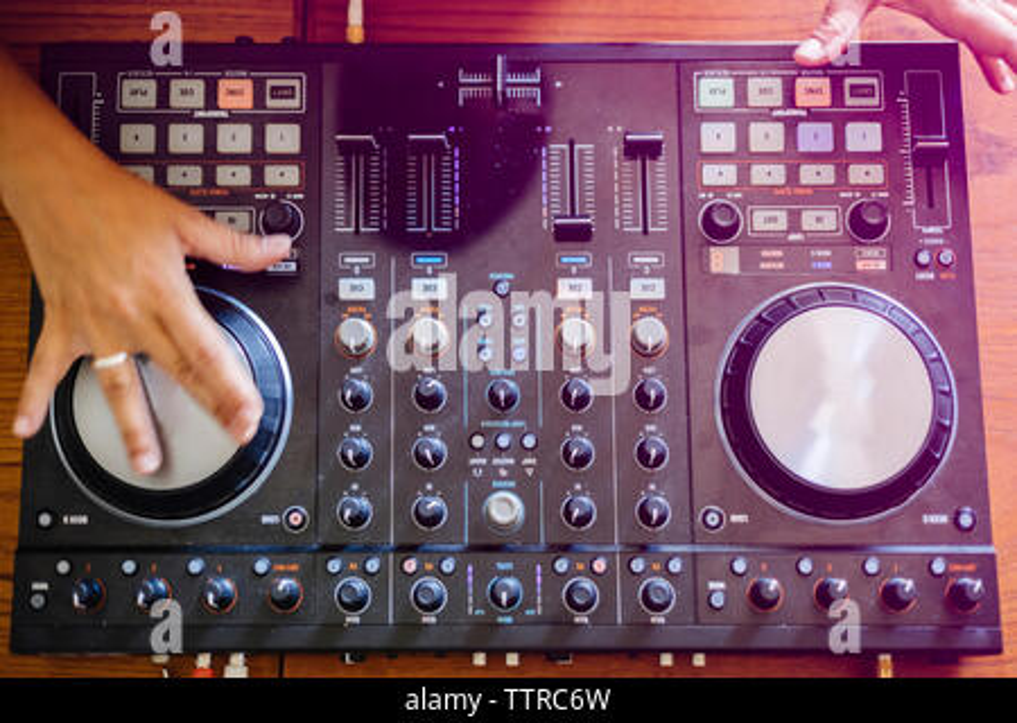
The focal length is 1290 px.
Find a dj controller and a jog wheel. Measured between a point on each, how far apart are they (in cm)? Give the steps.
Dj controller: at (541, 355), depth ~ 68.6 cm
Jog wheel: at (179, 430), depth ~ 65.6 cm
Gap across the image ~ 18.8 cm
Depth gap = 68.6 - 65.6 = 3.0 cm
Total distance = sqrt(gap across the image**2 + depth gap**2) = sqrt(18.8**2 + 3.0**2) = 19.0 cm
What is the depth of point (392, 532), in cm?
67.5
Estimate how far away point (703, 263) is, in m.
0.698
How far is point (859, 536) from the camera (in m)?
0.675
